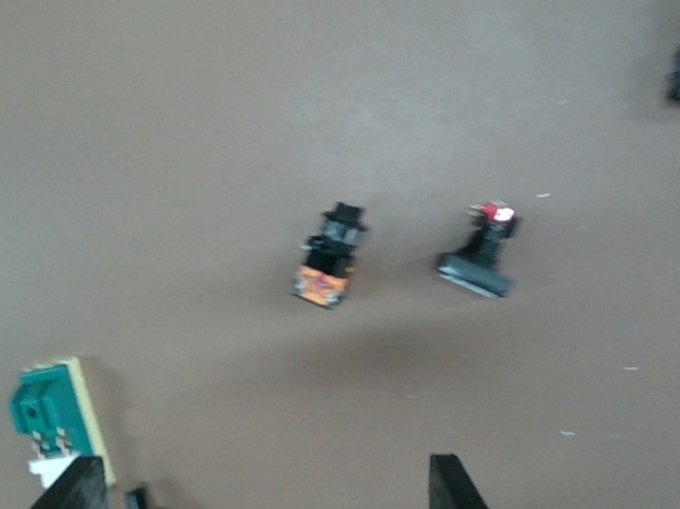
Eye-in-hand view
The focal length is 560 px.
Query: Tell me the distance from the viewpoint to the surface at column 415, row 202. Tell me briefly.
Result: Estimated at 419 mm.
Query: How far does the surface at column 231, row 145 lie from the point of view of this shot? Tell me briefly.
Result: About 428 mm.
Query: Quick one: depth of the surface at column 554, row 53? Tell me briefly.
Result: 398 mm.
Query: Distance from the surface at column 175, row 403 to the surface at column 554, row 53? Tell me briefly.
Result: Straight line: 399 mm.
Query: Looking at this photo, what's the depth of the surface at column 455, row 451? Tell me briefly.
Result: That's 440 mm.
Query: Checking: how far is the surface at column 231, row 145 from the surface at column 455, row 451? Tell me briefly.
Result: I'd say 299 mm.
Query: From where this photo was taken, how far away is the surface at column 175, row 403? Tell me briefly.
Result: Around 460 mm.
